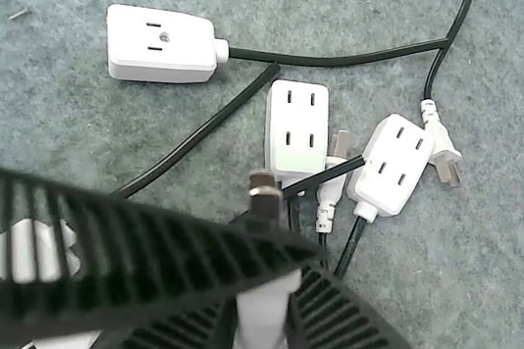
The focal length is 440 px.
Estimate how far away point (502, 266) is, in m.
0.252
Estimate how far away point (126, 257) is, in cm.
6.7
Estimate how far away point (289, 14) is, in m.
0.257
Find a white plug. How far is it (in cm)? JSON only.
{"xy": [154, 44], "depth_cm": 20.8}
